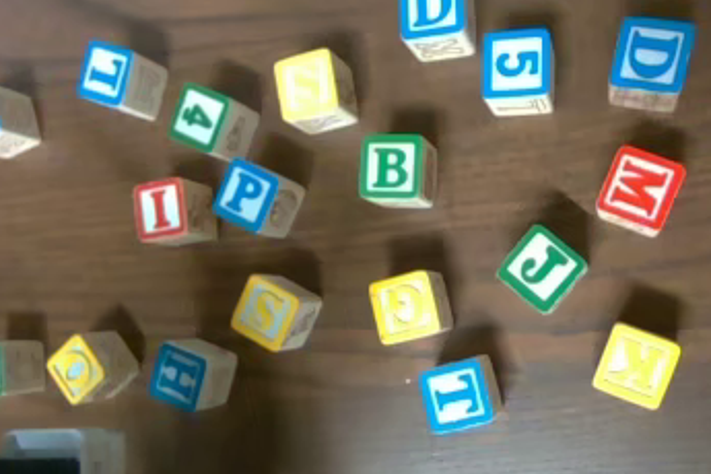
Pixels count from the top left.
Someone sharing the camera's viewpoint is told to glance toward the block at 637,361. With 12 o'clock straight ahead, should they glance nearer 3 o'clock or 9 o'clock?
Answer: 3 o'clock
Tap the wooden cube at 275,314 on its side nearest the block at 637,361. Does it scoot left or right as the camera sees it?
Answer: left
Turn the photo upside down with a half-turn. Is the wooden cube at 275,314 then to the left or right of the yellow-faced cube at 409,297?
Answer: right
